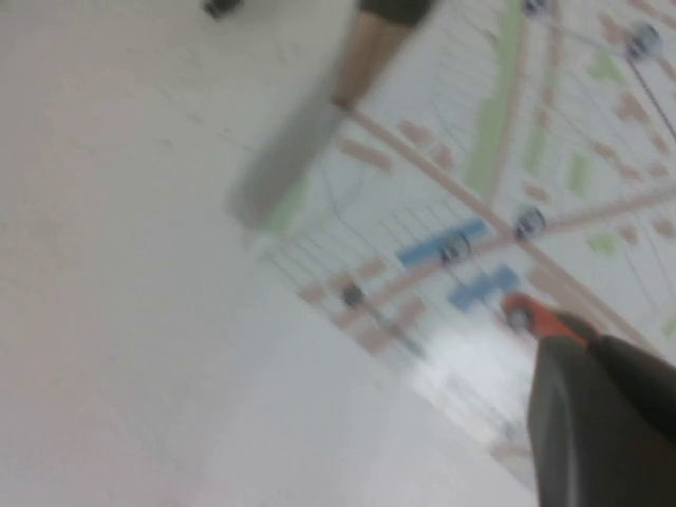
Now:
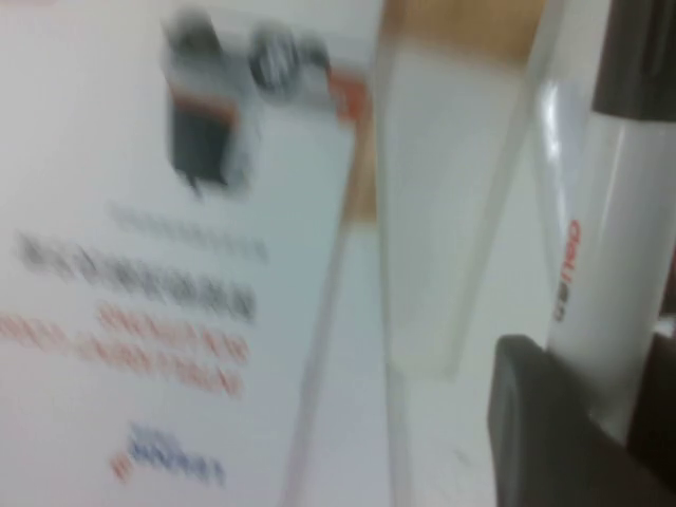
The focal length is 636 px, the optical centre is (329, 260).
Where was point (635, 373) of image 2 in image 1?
on the gripper
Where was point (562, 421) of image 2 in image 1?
on the gripper
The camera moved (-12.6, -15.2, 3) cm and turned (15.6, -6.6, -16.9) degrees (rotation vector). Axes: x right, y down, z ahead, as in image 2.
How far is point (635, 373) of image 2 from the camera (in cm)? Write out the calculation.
Same point in image 1: it moves with the camera, so can't triangulate
Depth ≈ 10.3 cm
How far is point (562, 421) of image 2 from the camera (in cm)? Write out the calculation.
Same point in image 1: it moves with the camera, so can't triangulate
Depth ≈ 8.0 cm
